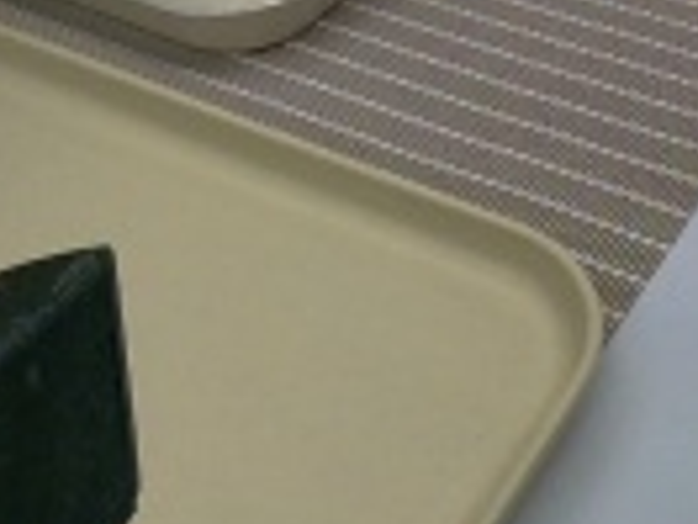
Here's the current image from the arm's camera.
[request] Please report the distance between the lens and the point at x=674, y=18.
[reply] 33.0 centimetres.
[request] Distance from the point at x=674, y=18 to the point at x=647, y=55?
[reply] 2.2 centimetres.
[request] For the point at x=647, y=55 and the point at x=29, y=404, how much farther from the camera is the first?
[reply] 23.7 centimetres.
[request] Am I right that the point at x=399, y=76 is closer to the camera than the point at x=71, y=314, or not?
[reply] Nope.
[request] Give me the depth of the point at x=478, y=420.
[reply] 23.3 centimetres.
[request] What is the distance between the camera and the point at x=542, y=113?
[reply] 30.4 centimetres.
